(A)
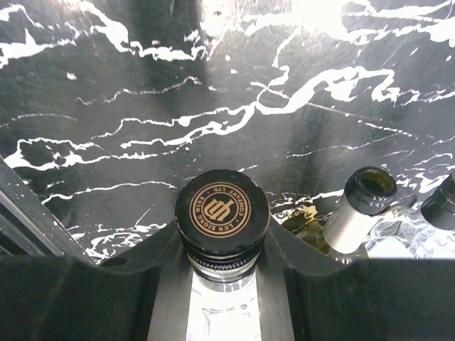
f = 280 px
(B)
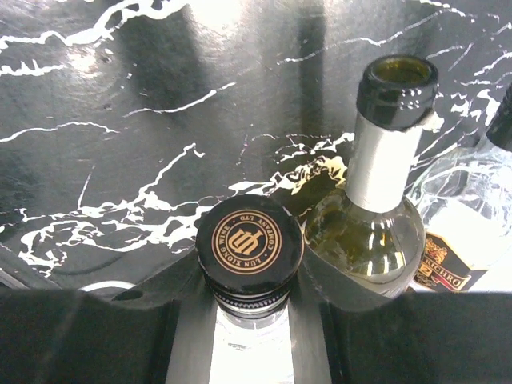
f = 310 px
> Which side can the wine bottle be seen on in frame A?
Right
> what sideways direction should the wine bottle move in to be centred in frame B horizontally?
Left
